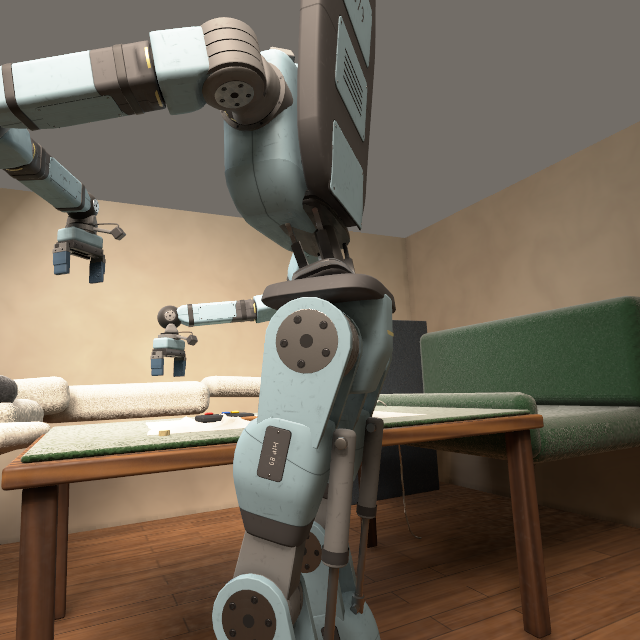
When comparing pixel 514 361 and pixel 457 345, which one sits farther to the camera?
pixel 457 345

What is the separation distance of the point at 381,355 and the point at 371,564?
1909 mm

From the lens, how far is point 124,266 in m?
3.59

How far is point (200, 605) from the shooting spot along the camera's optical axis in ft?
6.63

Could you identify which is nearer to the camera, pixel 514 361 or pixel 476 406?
pixel 476 406

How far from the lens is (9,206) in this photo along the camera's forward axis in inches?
130.22

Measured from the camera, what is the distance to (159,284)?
3689 millimetres

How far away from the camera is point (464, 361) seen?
3.31m

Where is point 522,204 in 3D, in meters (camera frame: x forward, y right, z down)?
(3.557, 1.539, -0.878)

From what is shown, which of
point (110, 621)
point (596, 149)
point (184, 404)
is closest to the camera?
point (110, 621)

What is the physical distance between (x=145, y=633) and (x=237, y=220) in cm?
306.5

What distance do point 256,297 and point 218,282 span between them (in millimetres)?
2438

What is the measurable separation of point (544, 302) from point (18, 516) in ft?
12.70

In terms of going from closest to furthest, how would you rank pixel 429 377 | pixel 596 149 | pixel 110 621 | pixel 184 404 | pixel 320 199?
pixel 320 199, pixel 110 621, pixel 184 404, pixel 596 149, pixel 429 377

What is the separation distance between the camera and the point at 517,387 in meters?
2.90

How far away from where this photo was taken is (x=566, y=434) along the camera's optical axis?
1950mm

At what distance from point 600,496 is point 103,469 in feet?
10.04

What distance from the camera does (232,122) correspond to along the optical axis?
2.914ft

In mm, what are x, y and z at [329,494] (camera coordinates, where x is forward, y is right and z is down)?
(786, 16, 293)

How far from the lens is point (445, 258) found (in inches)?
169.65

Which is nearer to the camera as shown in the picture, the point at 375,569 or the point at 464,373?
the point at 375,569

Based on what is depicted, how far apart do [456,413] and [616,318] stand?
3.977 feet

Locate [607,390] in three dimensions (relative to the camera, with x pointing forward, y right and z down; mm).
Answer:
(2397, 1472, 361)
